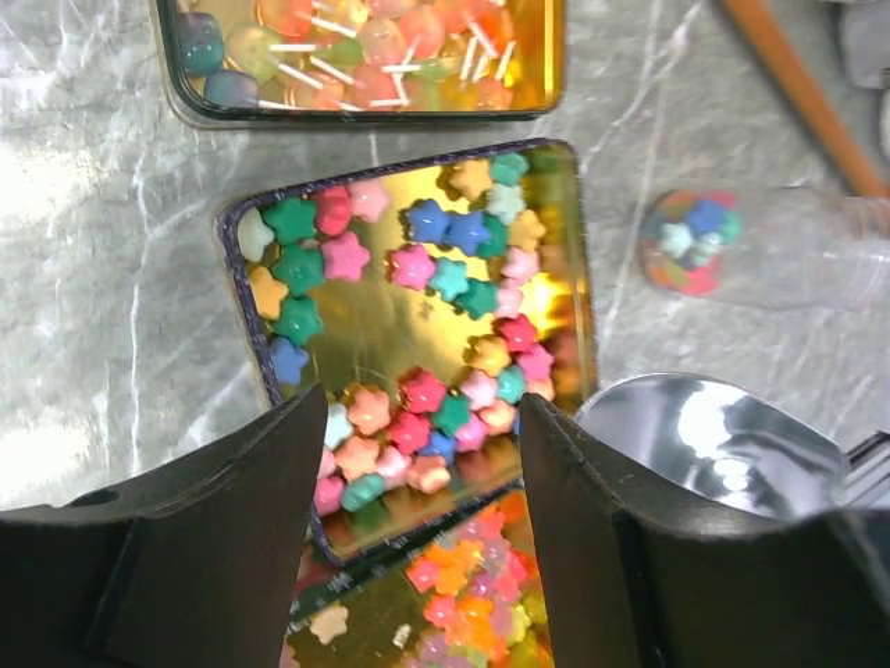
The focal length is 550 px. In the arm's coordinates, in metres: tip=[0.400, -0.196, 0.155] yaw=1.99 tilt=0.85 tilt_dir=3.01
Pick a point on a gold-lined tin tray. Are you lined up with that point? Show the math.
Gold-lined tin tray: at (387, 330)
Spot straight below the gripper: (295, 331)
Error right in the image ~ 0.053 m
Error up in the image ~ -0.005 m
Image right, in the arm's axes = (cos(yaw), sin(yaw)) = (cos(1.99), sin(1.99)) = (-0.407, 0.913)
Image up, in the arm's axes = (-sin(yaw), cos(yaw)) = (-0.913, -0.407)
Move = error right * image right + error up * image up = 0.053 * (-0.407, 0.913) + (-0.005) * (-0.913, -0.407) = (-0.017, 0.050) m
New position = tip + move = (0.400, -0.196) + (-0.017, 0.050) = (0.383, -0.146) m
Distance to move = sqrt((-0.017)**2 + 0.050**2) = 0.053 m
Lined up (within 0.02 m)? 0.053 >= 0.02, so no
